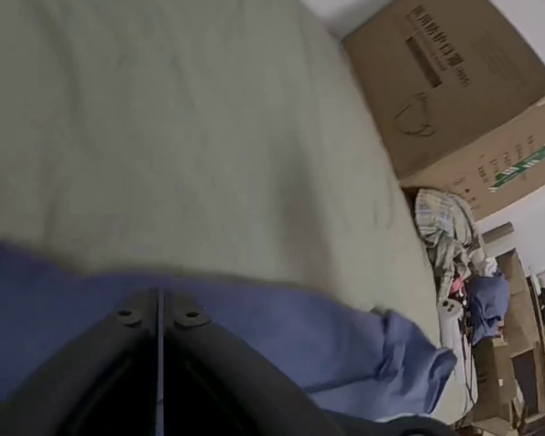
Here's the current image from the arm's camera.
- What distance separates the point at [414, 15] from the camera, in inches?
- 40.7 in.
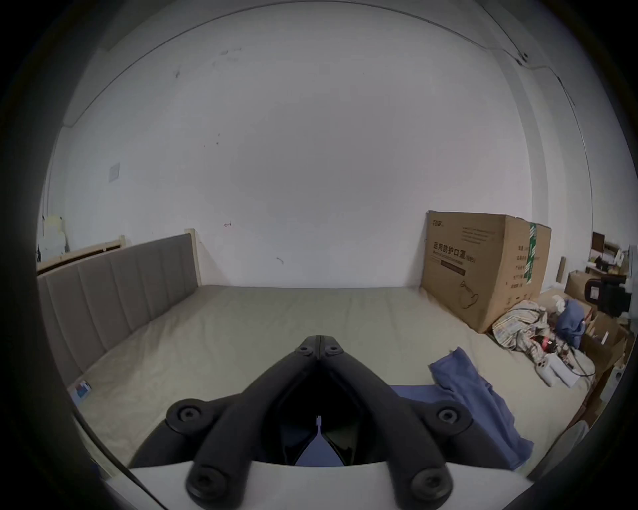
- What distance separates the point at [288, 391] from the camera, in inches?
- 2.5 in.
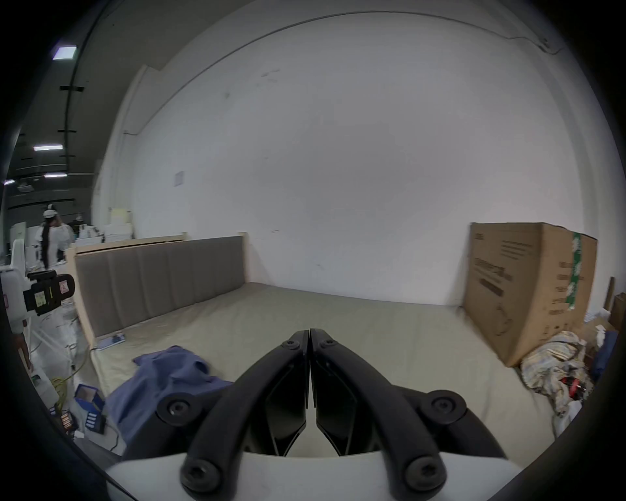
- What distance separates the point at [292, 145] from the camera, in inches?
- 44.9 in.
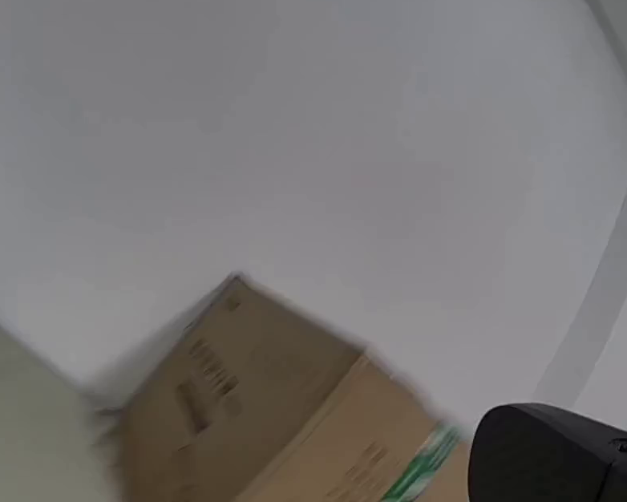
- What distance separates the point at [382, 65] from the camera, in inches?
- 51.8 in.
